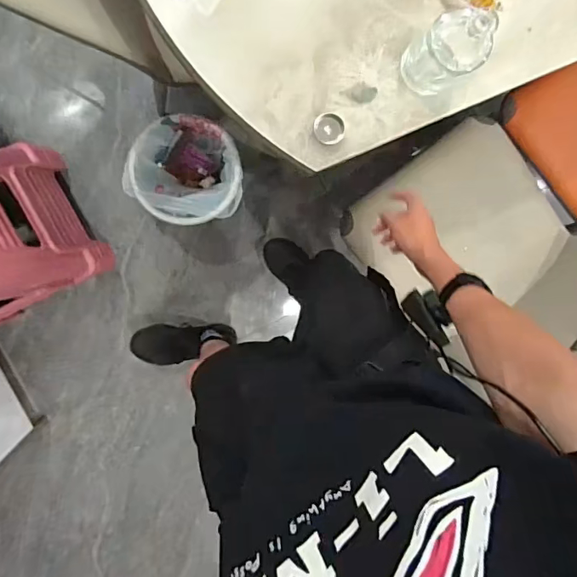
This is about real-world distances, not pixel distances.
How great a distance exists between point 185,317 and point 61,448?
0.556 meters

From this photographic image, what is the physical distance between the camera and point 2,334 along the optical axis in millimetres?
1412

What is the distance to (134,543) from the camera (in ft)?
5.219

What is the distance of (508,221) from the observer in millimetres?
1065

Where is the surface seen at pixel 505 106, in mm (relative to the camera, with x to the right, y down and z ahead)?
(495, -418, 1034)

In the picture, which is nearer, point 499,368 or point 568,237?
point 499,368

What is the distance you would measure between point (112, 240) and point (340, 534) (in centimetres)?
128.9

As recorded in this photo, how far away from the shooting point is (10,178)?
1.072m

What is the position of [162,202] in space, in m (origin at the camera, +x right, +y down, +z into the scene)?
(-0.316, -0.220, 1.177)

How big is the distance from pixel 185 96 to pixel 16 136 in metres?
0.546

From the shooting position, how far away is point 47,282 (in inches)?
46.22

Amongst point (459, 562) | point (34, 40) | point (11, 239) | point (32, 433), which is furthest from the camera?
point (32, 433)

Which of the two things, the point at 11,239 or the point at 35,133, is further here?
the point at 35,133

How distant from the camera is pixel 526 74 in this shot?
0.703 metres

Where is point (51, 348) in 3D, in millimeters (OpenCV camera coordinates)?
(-706, 168, 1463)

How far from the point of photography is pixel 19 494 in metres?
1.565

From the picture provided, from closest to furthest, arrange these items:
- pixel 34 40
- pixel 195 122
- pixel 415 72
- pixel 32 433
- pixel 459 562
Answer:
pixel 459 562, pixel 415 72, pixel 195 122, pixel 34 40, pixel 32 433

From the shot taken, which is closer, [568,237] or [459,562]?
[459,562]

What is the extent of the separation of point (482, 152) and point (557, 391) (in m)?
0.805

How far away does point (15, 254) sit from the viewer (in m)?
1.025

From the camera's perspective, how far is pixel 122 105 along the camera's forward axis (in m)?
1.361

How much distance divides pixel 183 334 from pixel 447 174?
0.811m

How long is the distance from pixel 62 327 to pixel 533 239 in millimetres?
1312
